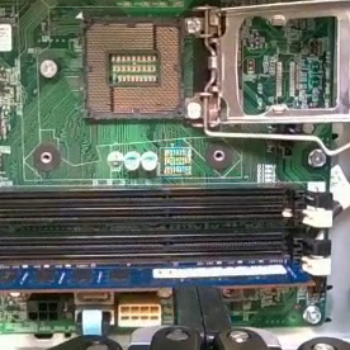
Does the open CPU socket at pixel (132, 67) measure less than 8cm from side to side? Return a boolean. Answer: True
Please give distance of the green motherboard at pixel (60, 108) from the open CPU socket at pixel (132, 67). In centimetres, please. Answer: 3.6cm.
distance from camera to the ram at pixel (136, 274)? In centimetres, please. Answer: 20.2cm.
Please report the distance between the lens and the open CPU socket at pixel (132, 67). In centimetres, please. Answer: 21.4cm.
